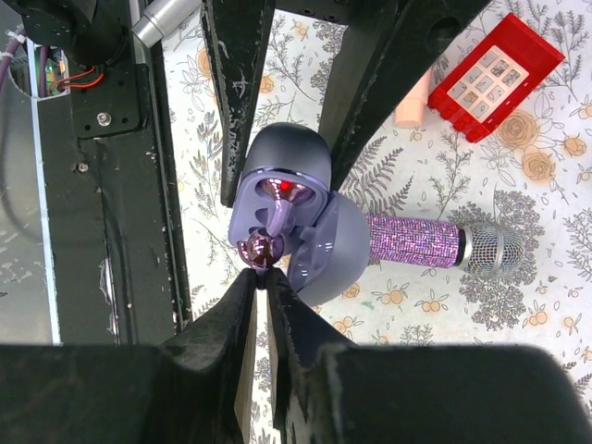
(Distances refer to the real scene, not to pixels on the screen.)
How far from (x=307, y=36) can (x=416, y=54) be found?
33.4 cm

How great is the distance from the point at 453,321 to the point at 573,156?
194 millimetres

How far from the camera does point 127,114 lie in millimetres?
395

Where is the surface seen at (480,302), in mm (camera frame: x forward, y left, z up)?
(386, -171, -76)

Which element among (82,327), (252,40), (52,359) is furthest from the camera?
(82,327)

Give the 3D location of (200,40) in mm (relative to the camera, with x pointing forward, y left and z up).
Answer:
(411, 100, 189)

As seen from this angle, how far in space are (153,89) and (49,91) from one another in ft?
0.376

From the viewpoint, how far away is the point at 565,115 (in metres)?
0.402

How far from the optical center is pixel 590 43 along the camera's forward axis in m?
0.409

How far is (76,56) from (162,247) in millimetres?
203

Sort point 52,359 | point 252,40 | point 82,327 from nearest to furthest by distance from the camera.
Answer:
point 52,359, point 252,40, point 82,327

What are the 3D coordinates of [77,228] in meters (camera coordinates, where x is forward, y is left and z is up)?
(0.388, 0.222, -0.007)

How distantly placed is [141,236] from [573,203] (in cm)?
41.6

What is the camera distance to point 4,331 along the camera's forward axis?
0.379m

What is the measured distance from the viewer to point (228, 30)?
0.343ft

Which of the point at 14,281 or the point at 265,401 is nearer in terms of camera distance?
the point at 265,401

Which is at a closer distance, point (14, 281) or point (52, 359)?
point (52, 359)

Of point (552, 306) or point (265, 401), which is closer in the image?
point (265, 401)

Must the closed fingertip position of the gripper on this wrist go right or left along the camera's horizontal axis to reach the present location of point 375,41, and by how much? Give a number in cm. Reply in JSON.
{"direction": "right", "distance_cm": 3.5}

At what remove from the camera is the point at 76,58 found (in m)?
0.375

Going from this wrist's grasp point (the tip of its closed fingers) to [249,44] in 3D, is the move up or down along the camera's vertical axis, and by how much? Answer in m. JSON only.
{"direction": "up", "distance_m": 0.068}

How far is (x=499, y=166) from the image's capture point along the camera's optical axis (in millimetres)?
398

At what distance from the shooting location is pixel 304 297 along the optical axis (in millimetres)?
131

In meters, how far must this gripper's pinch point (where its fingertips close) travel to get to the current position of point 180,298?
0.265

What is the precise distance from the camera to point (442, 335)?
1.257 ft

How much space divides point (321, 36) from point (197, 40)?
12.8 centimetres

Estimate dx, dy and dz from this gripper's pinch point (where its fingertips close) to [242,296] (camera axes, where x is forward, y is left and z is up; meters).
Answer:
(-0.040, 0.002, 0.000)
